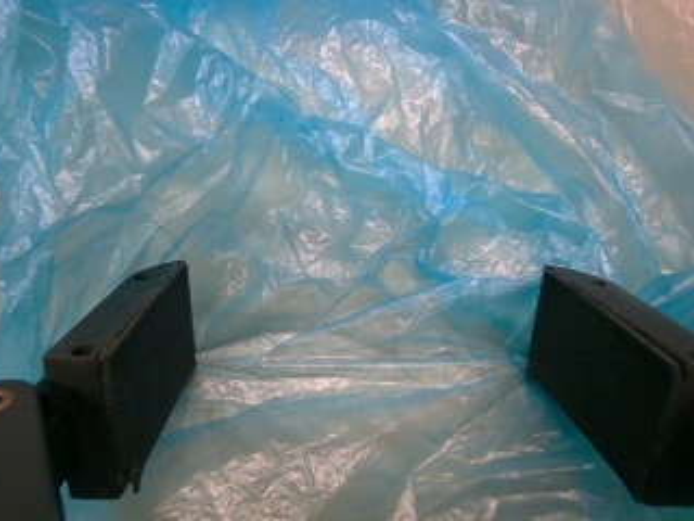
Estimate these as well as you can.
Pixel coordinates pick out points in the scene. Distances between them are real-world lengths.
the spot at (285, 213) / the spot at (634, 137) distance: 4.5 inches
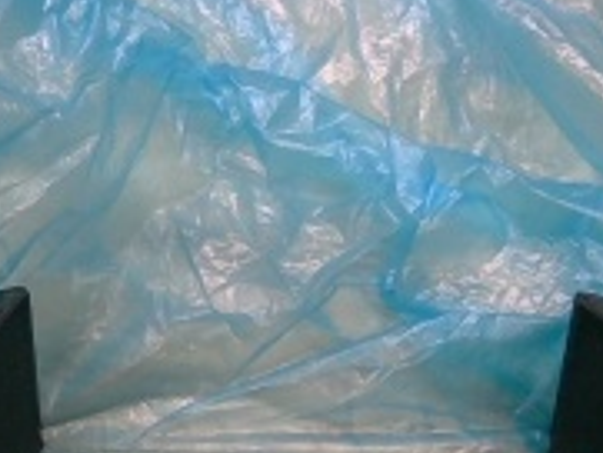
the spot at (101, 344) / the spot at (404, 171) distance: 2.5 inches
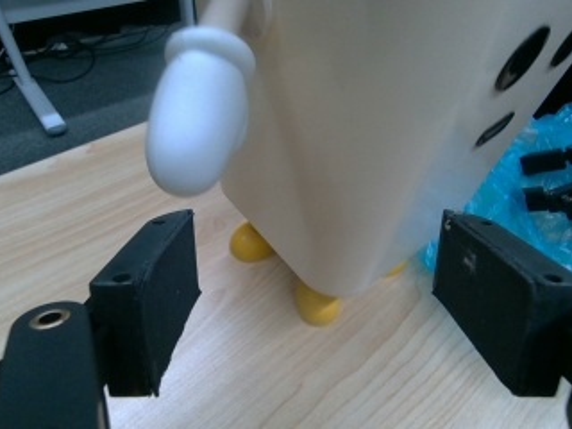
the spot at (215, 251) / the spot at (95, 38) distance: 75.8 inches
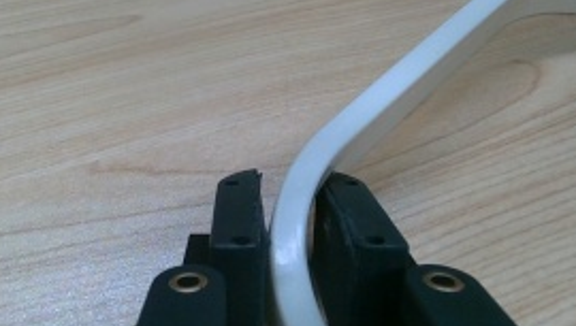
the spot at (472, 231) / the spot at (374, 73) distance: 2.3 inches
